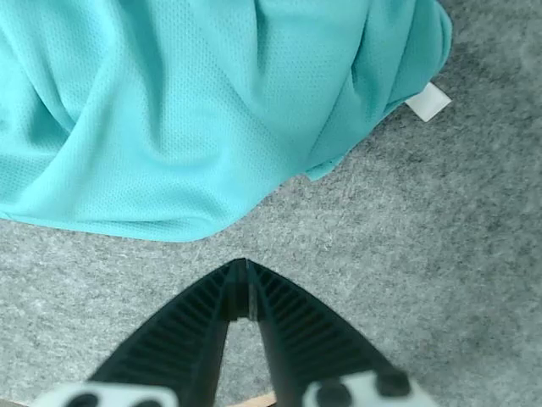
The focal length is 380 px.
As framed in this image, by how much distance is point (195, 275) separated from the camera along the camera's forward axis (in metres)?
0.201

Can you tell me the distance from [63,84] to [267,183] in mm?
85

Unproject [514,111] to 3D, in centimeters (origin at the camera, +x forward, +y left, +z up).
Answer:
(17.0, -10.9, 4.1)

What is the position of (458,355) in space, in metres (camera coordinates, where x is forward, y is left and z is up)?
(0.232, -0.114, -0.091)

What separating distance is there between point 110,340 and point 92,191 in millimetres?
102

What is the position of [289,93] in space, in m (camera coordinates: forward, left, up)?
(0.136, -0.007, 0.039)

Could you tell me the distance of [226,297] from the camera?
4.55 inches

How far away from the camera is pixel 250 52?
0.124 m

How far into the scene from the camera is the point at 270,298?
0.367 ft

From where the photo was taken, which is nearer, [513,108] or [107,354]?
[513,108]

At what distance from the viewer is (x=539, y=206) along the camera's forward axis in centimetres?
19.2

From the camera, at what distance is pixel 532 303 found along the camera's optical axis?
218 millimetres

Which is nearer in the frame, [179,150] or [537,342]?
[179,150]

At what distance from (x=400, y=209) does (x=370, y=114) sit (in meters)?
0.061

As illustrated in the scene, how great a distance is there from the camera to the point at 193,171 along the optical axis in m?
0.163

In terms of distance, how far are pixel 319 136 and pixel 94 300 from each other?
15.0 centimetres

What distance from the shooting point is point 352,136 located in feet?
0.502

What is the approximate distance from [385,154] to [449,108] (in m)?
0.033

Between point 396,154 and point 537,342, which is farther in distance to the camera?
point 537,342

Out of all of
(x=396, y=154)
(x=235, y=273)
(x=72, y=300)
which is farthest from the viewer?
(x=72, y=300)

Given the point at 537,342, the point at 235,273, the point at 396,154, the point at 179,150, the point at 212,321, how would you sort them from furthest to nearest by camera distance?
the point at 537,342
the point at 396,154
the point at 179,150
the point at 235,273
the point at 212,321

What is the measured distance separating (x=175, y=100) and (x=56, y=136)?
2.16 inches

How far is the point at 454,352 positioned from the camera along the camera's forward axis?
23.1cm
